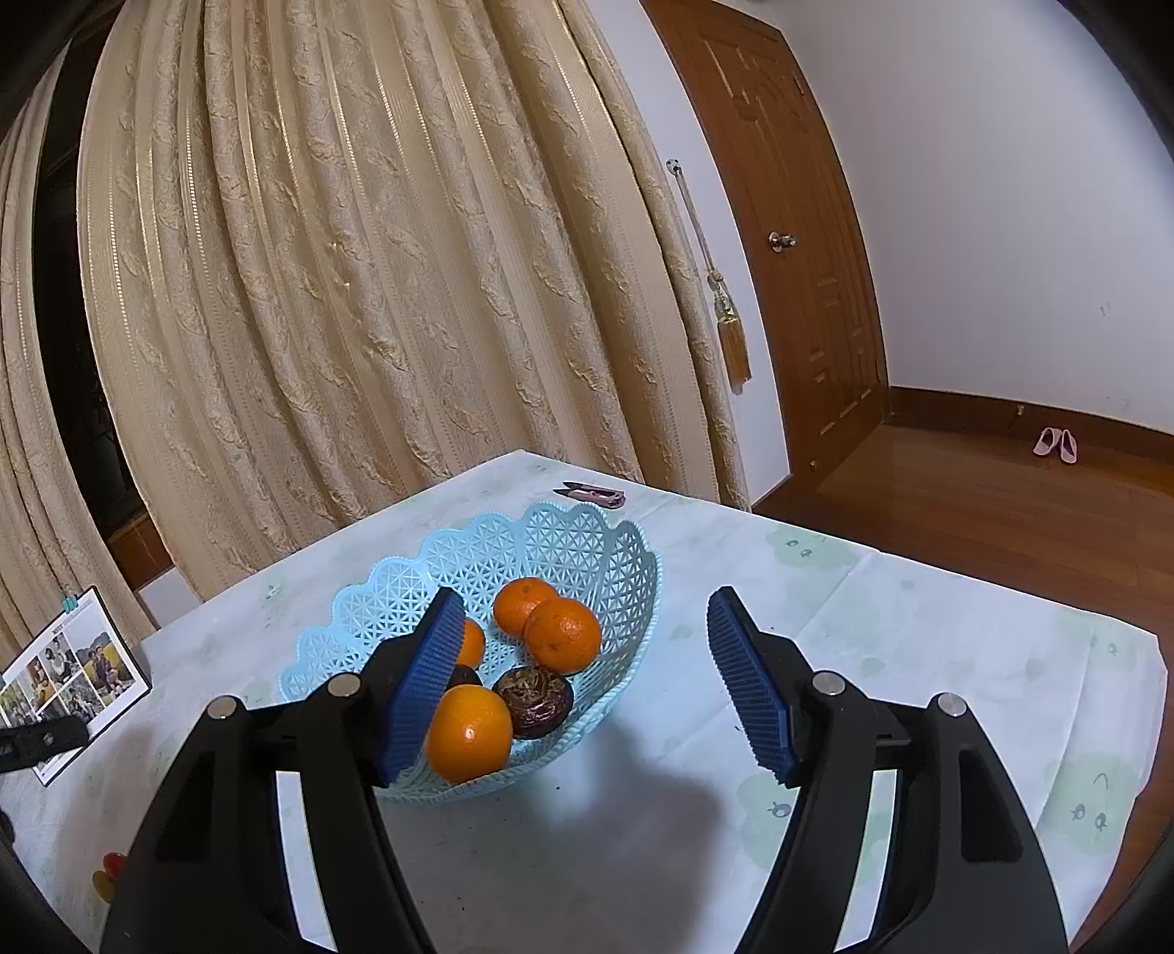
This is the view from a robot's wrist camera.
the orange fruit at (564, 634) aperture needed: 0.039 metres
camera depth of the light blue lattice basket: 0.255 metres
the light blue lattice basket at (601, 564) ↔ the orange fruit at (564, 634) distance: 0.058 metres
the orange fruit at (564, 634) z distance from camera: 0.207 metres
